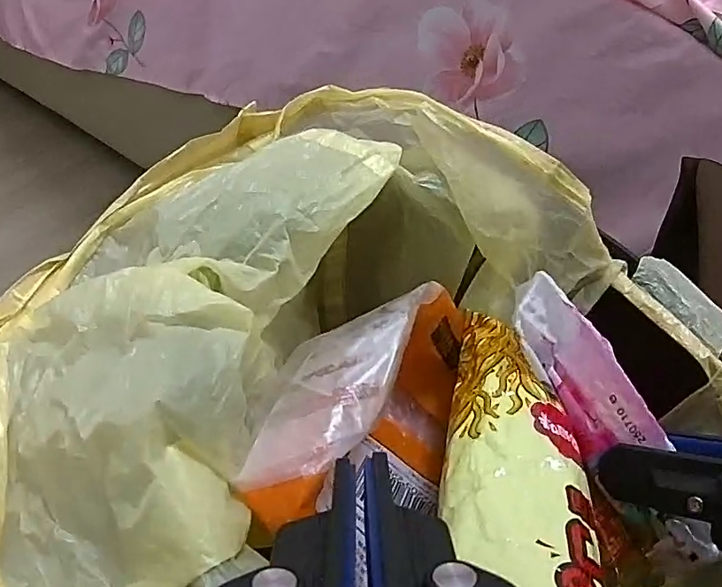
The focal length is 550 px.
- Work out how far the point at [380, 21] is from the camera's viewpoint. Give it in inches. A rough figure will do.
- 20 inches
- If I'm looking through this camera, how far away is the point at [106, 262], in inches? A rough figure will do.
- 5 inches
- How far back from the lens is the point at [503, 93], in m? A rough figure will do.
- 0.49 meters
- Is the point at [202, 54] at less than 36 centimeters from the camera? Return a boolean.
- false
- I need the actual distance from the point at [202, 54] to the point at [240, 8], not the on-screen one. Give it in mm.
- 95 millimeters
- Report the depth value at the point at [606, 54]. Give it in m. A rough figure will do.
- 0.41 meters
